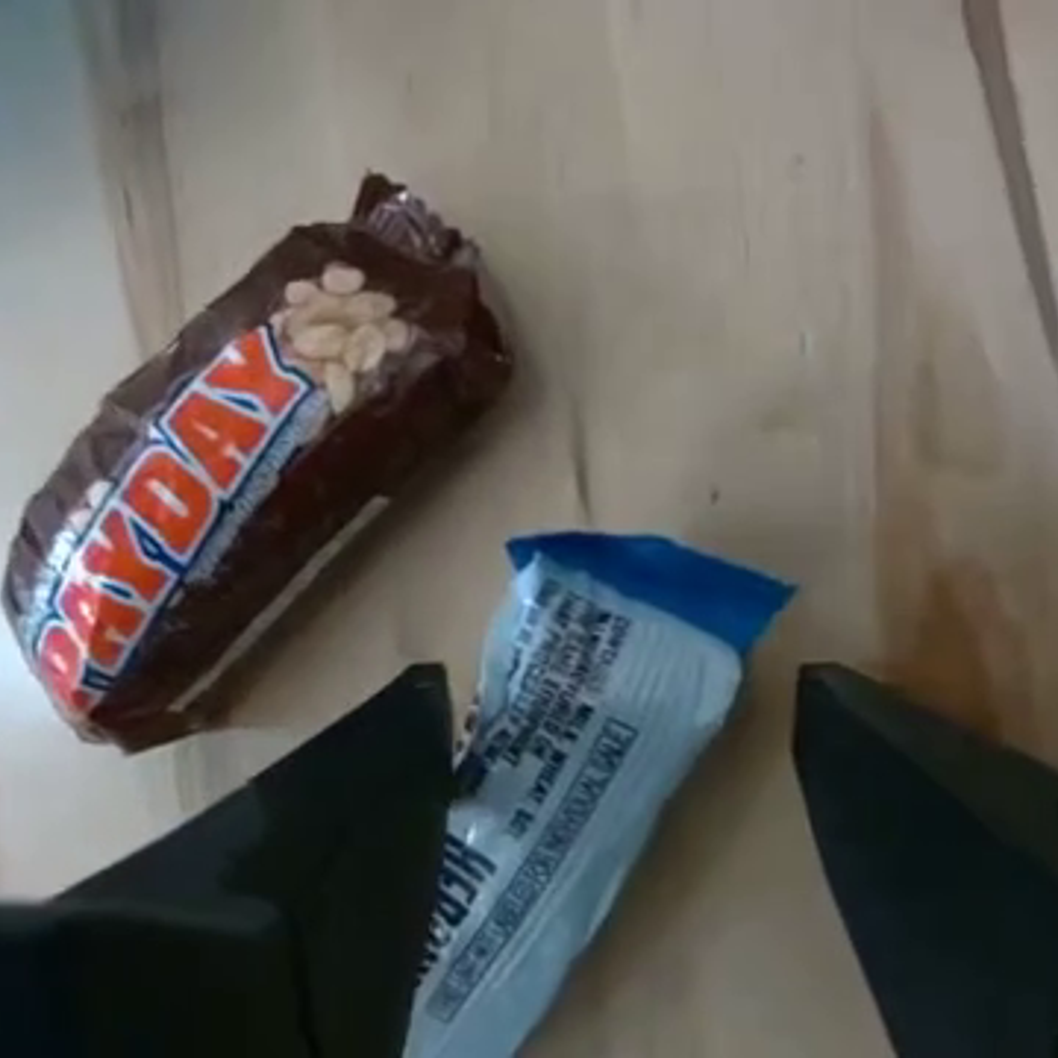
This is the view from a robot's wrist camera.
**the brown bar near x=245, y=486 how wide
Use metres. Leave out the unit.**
0.033

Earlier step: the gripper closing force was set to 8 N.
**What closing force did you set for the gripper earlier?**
8 N

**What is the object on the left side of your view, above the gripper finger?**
a PayDay candy bar

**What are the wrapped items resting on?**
They are resting on a light wooden surface.

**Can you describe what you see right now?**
A brown PayDay bar and a blue-and-white wrapped snack lie on a light wooden surface, with two dark gripper fingers at the bottom of the view.

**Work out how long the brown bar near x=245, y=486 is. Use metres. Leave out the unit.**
0.080

